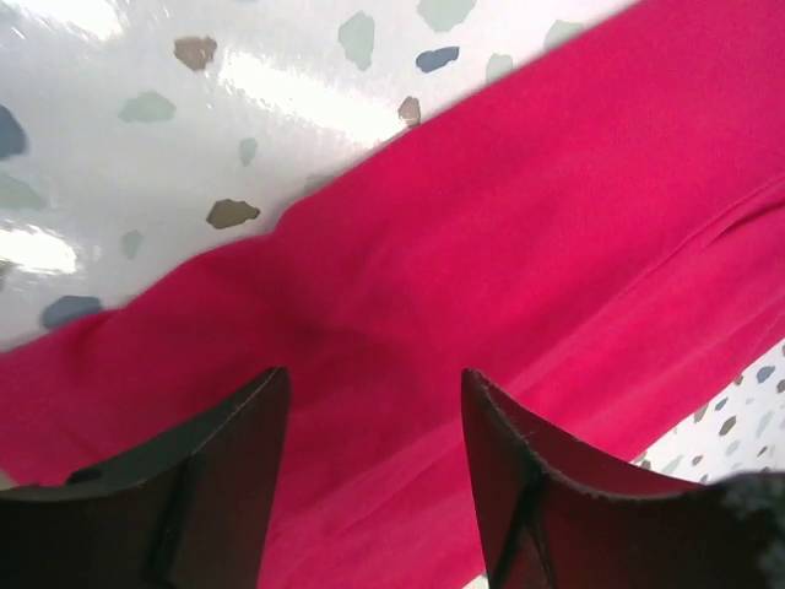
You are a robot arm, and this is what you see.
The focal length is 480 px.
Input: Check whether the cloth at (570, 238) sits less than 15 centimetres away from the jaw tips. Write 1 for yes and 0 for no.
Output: 1
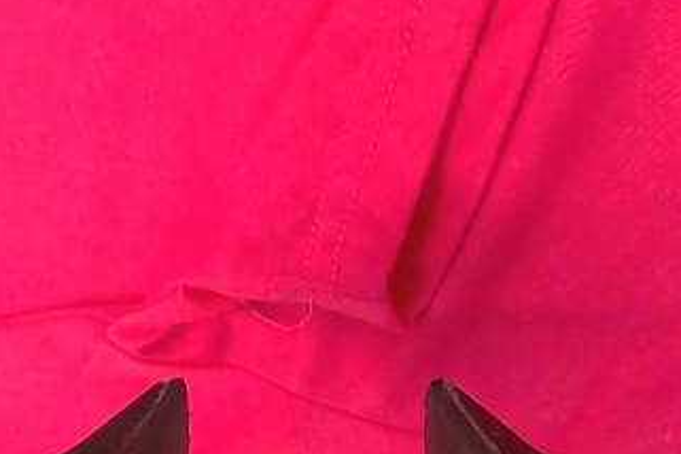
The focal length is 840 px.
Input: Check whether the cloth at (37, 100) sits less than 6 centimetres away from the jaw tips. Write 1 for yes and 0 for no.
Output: 0
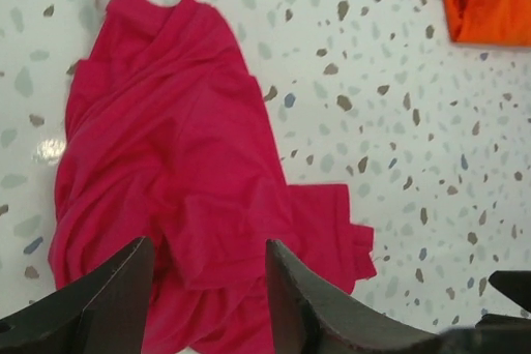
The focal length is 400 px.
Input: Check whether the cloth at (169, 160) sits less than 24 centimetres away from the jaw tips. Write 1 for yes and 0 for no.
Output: 1
